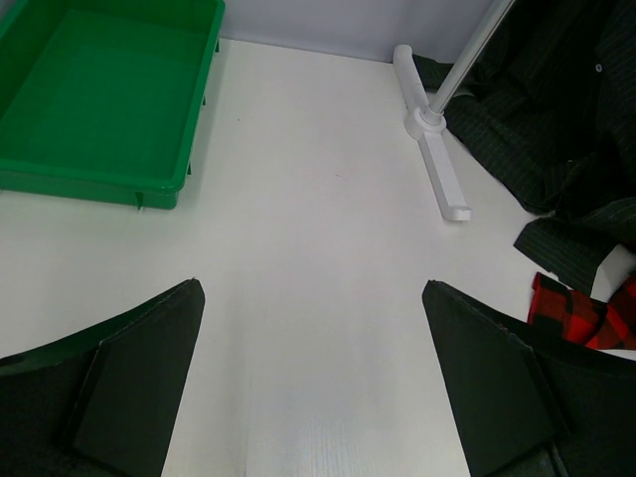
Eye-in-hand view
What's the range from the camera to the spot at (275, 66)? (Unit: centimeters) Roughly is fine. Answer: about 63 cm
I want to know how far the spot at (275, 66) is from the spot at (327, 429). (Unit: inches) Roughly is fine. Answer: about 21 in
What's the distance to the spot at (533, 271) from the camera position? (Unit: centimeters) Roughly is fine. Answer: about 52 cm
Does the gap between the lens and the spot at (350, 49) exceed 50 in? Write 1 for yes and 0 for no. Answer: 0
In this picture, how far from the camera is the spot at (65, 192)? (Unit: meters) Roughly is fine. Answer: about 0.42 m
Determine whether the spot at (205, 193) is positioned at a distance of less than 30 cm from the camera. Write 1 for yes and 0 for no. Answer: 0
